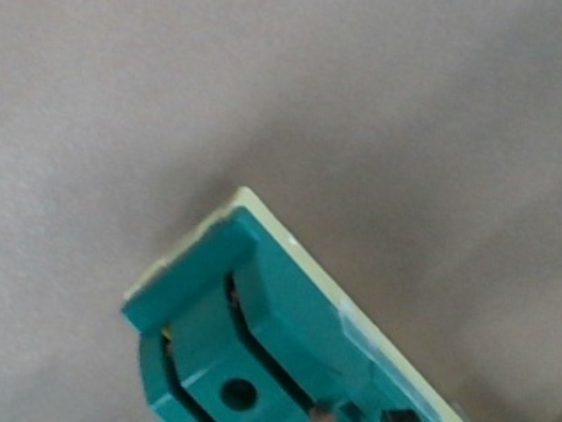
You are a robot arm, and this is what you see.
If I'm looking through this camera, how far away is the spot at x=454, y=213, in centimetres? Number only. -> 19.0
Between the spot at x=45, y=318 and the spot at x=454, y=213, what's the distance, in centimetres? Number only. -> 12.4
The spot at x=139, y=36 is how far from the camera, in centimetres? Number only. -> 18.1
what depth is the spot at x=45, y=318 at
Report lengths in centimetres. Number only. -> 20.7
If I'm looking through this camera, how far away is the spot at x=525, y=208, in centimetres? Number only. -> 18.9
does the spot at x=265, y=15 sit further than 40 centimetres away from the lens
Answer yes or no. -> no
